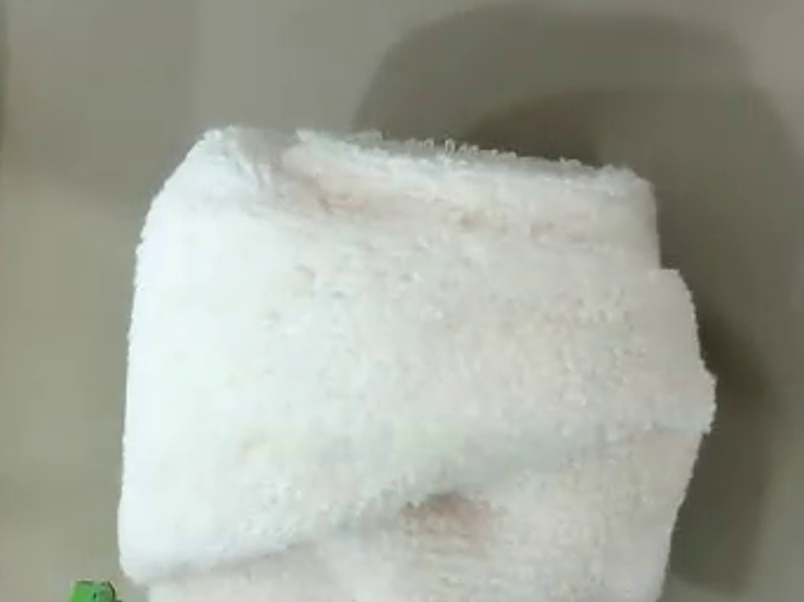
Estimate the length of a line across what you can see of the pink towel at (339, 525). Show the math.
Real size ≈ 6.7 cm
Endpoints: (118, 512), (670, 546)
Apparent size = sqrt((670 - 118)^2 + (546 - 512)^2) = 553 px
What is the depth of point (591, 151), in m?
0.133
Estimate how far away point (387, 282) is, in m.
0.087
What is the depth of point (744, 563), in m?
0.141
